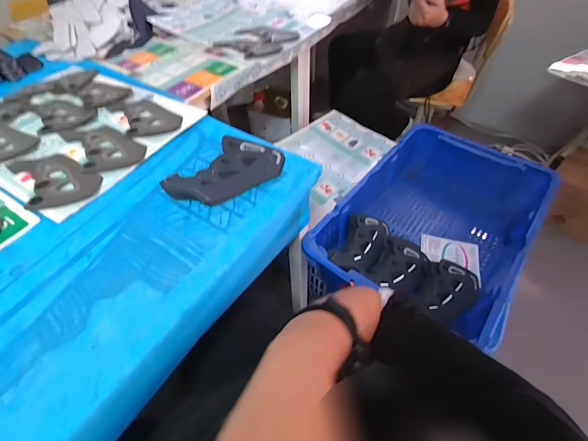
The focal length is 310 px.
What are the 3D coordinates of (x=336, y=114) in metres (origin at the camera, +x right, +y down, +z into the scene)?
(0.191, -0.476, 1.391)

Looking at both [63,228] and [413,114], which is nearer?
[63,228]

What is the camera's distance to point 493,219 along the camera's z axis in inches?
42.78

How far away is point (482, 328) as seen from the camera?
79.0cm

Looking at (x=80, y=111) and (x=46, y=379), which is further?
(x=80, y=111)

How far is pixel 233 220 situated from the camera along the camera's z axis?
533 mm

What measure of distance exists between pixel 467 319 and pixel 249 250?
0.625 m

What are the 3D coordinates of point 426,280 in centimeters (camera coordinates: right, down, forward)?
(33.3, 15.0, 77.8)

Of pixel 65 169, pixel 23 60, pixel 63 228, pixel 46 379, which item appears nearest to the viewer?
pixel 46 379

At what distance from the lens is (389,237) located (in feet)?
2.792

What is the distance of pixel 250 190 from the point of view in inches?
22.67

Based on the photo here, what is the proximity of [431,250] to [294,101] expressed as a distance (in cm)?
78.9

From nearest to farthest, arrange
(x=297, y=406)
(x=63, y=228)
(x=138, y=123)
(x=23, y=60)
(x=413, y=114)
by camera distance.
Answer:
1. (x=297, y=406)
2. (x=63, y=228)
3. (x=138, y=123)
4. (x=23, y=60)
5. (x=413, y=114)

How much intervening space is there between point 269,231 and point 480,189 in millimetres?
914

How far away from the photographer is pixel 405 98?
1.629 metres

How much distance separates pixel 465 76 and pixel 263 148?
1.564 m

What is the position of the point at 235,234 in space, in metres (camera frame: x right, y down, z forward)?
(-0.096, 0.023, 0.511)

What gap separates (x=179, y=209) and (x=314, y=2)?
47.30 inches

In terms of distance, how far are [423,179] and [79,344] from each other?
4.123 ft

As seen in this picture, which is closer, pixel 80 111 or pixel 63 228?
pixel 63 228

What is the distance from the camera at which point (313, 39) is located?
1.154 metres

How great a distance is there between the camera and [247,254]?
504mm

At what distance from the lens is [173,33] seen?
3.626 feet
